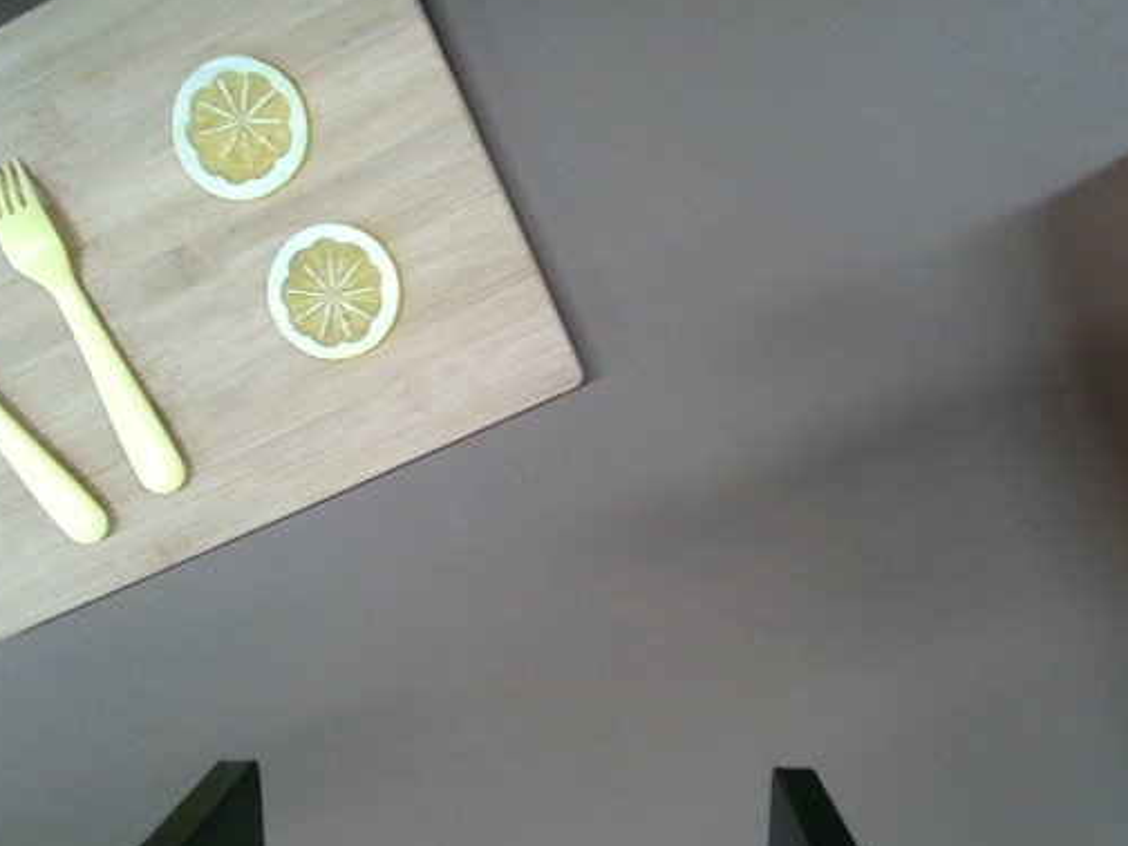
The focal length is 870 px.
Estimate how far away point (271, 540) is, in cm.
42.3
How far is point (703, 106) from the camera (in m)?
0.376
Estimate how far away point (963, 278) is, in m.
0.388
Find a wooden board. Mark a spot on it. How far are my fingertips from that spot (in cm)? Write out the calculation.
Where the fingertips would meet: at (523, 784), depth ≈ 16.4 cm
Wooden board: at (66, 90), depth ≈ 37.0 cm
Forward = object depth − fingertip depth = 37.0 − 16.4 = 20.6 cm
Right of the fingertips ≈ -21.1 cm
Down from the fingertips ≈ -22.3 cm
Distance = √(forward² + right² + down²) = √(20.6² + (-21.1)² + (-22.3)²) = 37.0 cm
